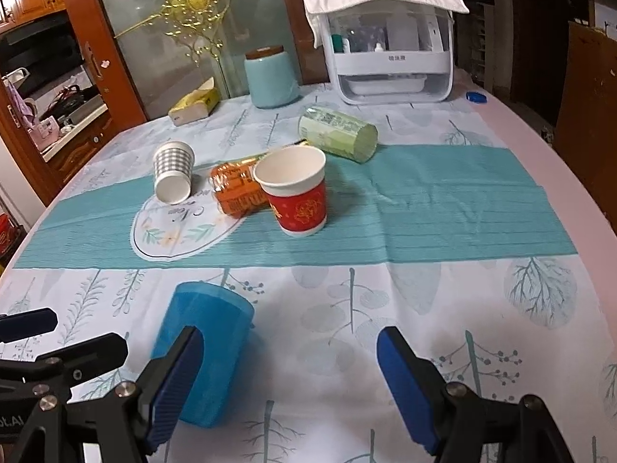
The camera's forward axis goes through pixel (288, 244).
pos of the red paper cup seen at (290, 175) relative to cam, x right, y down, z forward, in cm 0.0, -7.5, 27.2
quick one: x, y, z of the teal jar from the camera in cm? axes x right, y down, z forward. -3.8, -36.3, 53.7
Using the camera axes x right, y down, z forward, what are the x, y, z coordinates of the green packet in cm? 6.5, -15.3, 35.0
